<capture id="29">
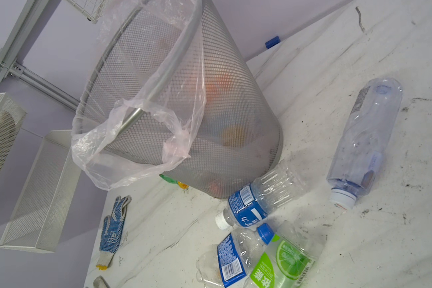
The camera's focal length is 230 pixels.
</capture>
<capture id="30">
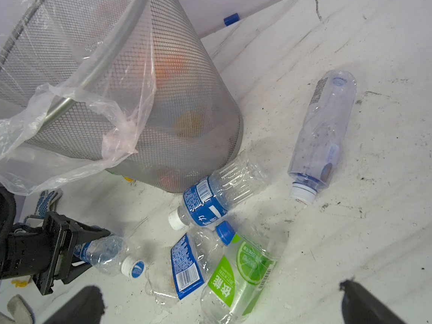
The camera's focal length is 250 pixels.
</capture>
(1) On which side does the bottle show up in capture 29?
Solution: right
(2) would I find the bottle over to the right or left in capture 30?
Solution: right
